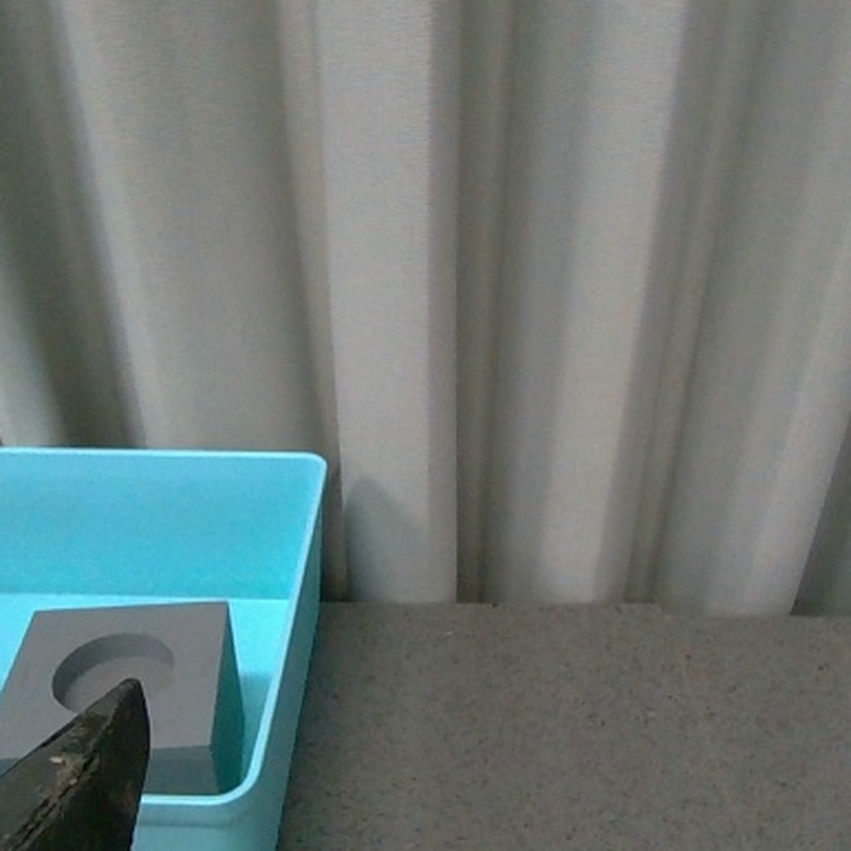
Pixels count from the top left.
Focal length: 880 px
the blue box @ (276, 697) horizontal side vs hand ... Left
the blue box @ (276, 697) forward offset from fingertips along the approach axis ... 18.5 cm
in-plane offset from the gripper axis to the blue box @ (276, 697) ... 6.5 cm left; 16.8 cm down
